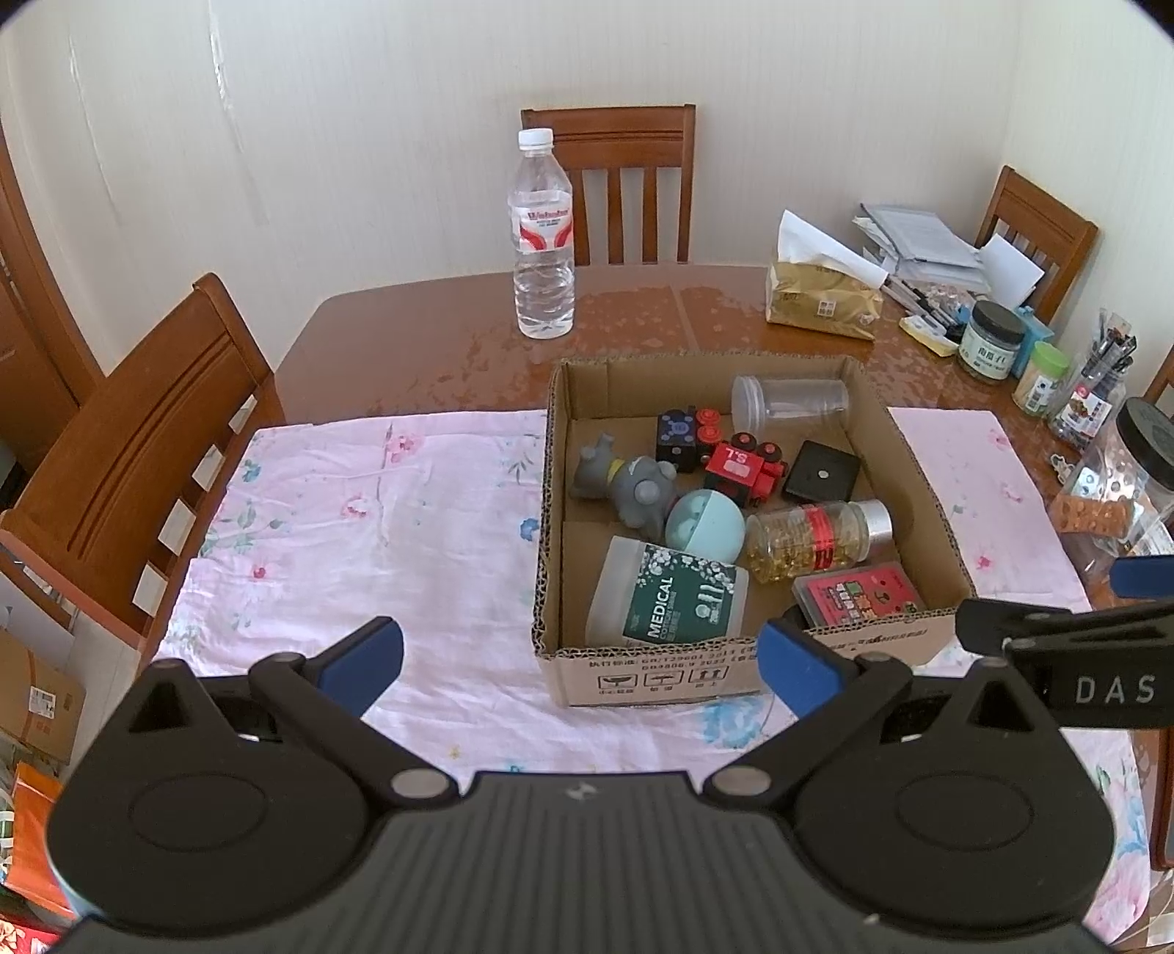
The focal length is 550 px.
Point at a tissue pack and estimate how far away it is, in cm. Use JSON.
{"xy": [822, 294], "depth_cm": 52.1}
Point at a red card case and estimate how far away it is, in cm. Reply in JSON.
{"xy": [855, 595], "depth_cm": 29.9}
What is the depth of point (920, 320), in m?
0.559
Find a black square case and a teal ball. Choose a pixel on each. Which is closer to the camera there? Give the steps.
Black square case: pixel (822, 474), depth ~ 38.0 cm
Teal ball: pixel (705, 522), depth ~ 33.3 cm
Depths: 33.3 < 38.0
Answer: teal ball
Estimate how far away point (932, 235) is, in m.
1.014
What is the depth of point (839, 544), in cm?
30.2
